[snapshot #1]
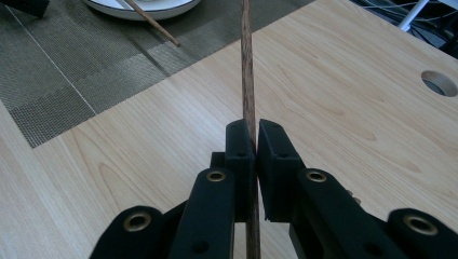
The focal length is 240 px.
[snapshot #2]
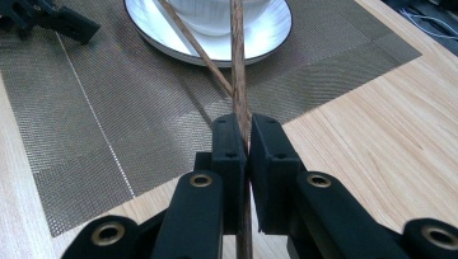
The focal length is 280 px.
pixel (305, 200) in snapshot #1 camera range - 66 mm
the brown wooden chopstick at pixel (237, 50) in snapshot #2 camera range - 140 mm
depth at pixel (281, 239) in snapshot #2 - 205 mm
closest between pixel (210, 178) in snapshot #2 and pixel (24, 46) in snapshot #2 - pixel (210, 178) in snapshot #2
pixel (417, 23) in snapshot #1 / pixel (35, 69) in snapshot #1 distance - 2156 mm
